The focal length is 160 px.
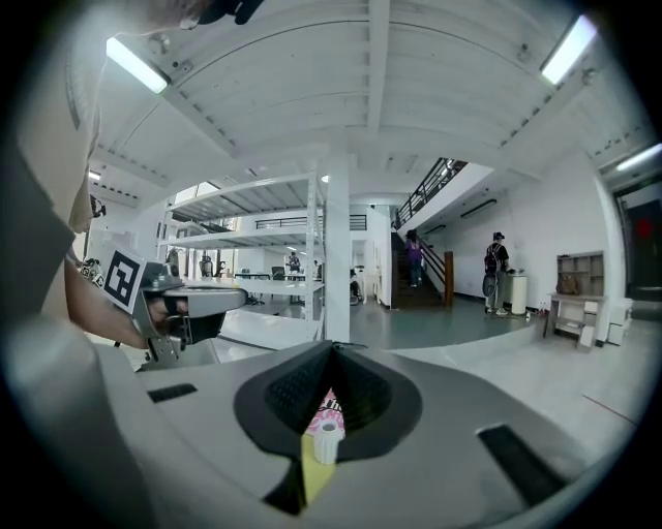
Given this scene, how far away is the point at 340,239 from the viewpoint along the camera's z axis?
149.0cm

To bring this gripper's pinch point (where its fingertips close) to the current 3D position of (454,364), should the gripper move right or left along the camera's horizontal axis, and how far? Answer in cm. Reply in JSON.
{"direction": "right", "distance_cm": 150.4}

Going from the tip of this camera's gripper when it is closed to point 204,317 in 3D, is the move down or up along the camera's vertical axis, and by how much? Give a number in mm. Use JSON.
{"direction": "down", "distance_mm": 27}

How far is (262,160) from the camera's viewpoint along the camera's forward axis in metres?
1.831

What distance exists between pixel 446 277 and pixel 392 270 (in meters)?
1.370

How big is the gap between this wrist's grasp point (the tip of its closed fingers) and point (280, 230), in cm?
109.3

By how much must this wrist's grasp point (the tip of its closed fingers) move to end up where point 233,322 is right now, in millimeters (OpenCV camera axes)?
(-964, 554, 1217)

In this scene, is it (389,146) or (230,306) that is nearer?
(230,306)

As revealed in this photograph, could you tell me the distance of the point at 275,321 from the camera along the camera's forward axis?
147.8 cm

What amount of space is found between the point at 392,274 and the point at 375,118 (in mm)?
2883

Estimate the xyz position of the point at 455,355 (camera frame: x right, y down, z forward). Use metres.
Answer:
(1.495, 1.152, 1.425)

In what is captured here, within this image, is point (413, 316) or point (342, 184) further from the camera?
point (413, 316)

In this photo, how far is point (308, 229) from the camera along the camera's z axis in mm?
1050

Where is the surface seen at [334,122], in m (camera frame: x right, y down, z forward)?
(0.028, -1.699, 1.536)

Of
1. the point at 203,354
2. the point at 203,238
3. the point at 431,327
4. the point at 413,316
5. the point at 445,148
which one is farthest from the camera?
the point at 413,316

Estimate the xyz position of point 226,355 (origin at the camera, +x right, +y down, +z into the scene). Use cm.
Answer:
(-120.6, 107.9, 140.9)

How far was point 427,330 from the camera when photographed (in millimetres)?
1999

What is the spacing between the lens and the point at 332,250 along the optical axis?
149.0 centimetres

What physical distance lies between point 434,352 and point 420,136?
8.704ft

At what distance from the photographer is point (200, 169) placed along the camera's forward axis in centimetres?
194.2

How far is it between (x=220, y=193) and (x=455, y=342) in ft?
10.009

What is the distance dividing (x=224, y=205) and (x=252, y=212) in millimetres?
379

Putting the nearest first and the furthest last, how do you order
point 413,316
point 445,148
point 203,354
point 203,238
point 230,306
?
point 230,306 → point 203,354 → point 203,238 → point 445,148 → point 413,316

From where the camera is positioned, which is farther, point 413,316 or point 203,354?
point 413,316

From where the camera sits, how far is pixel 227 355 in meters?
1.409

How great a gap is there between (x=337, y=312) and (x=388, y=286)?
222.6 centimetres

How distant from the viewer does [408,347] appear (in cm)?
157.0
